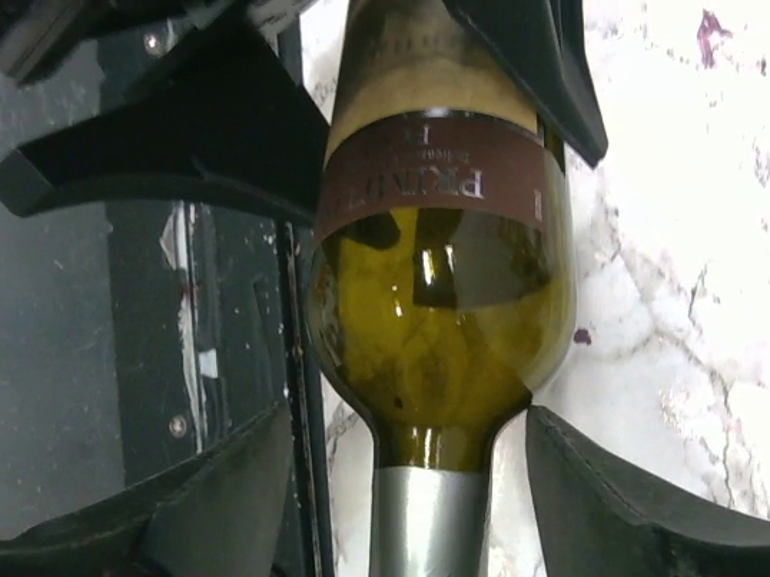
Check the distance from my fingertips to the wine bottle.
1: 12 mm 2: 23 mm 3: 79 mm 4: 42 mm
-> 4
